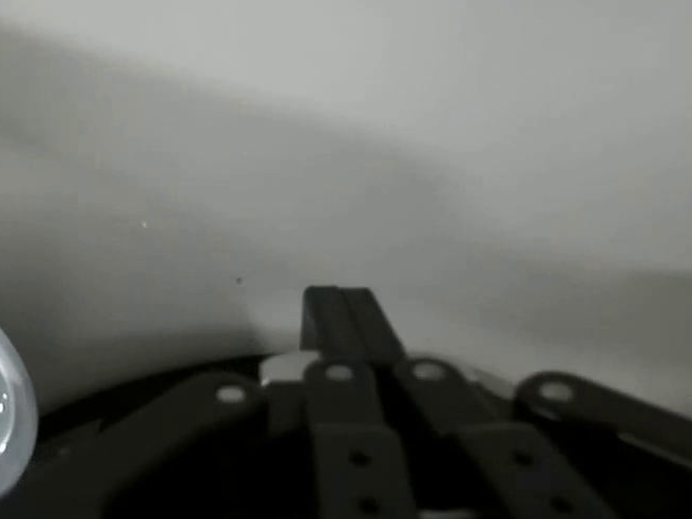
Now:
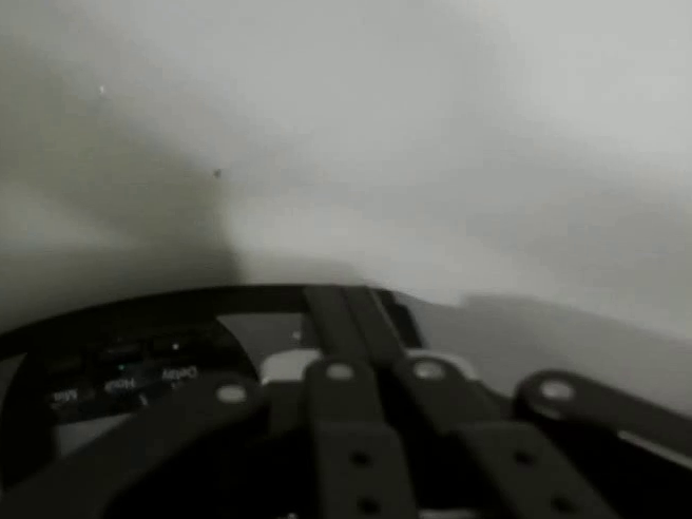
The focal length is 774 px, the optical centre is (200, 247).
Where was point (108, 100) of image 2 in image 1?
[153, 233]
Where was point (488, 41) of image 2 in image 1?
[442, 177]
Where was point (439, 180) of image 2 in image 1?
[416, 273]
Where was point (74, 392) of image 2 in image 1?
hidden
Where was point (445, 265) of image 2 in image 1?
[429, 331]
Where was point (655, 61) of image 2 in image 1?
[578, 181]
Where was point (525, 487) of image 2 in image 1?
on the gripper
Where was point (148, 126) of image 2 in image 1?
[184, 248]
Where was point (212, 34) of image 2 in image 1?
[228, 185]
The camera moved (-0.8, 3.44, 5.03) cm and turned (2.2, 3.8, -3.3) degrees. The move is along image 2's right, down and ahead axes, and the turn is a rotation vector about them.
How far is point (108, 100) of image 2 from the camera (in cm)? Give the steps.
In image 1: (153, 233)
Lens distortion: small
With the camera's turn undone = (153, 233) rotated by (-2.2, -3.8, 3.3) degrees = (101, 259)
Shift in y = 259 - 100 = 159 px
Pixels from centre = 259 - 247 = 12 px
Depth = (focal length * move down - pixels from centre * move ahead) / shift = (774 * 3.44 - 12 * 5.03) / 159 = (2662.56 - 60.36) / 159 = 2602.2 / 159 = 16.4 cm
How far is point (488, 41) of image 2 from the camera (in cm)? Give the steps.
In image 1: (442, 177)
Lens distortion: small
With the camera's turn undone = (442, 177) rotated by (-2.2, -3.8, 3.3) degrees = (389, 220)
Shift in y = 220 - 41 = 179 px
Pixels from centre = 220 - 247 = -27 px
Depth = (focal length * move down - pixels from centre * move ahead) / shift = (774 * 3.44 - (-27) * 5.03) / 179 = (2662.56 - (-135.81)) / 179 = 2798.37 / 179 = 15.6 cm
